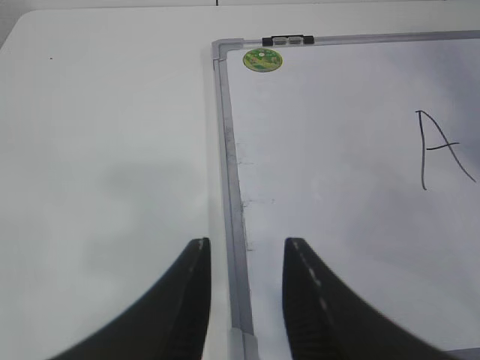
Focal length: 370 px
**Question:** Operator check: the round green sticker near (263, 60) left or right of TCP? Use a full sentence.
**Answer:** Relative to my fingers, the round green sticker near (263, 60) is on my right.

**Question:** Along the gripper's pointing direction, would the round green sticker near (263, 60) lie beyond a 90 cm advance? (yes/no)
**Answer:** No.

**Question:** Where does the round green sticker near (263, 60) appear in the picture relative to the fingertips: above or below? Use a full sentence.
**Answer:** The round green sticker near (263, 60) appears above the fingertips in the picture.

